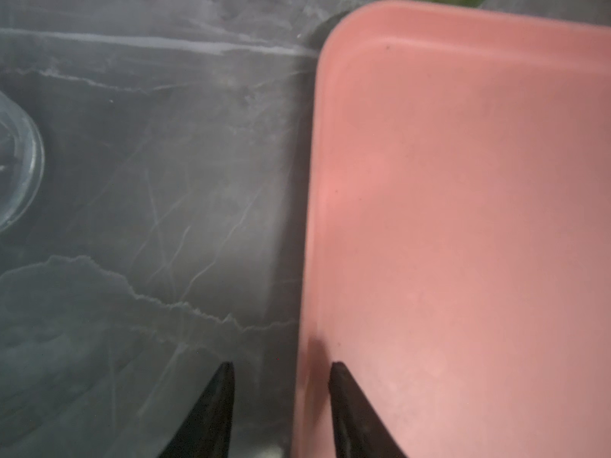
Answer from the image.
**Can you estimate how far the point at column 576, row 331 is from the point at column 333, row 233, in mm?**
Approx. 103 mm

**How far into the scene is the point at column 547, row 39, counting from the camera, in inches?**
Approx. 4.7 in

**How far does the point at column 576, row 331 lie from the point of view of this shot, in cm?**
Approx. 11.1 cm

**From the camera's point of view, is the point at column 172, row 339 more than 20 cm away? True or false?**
False

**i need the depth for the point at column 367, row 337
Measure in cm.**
Approx. 9.7 cm

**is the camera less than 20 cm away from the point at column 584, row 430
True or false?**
True

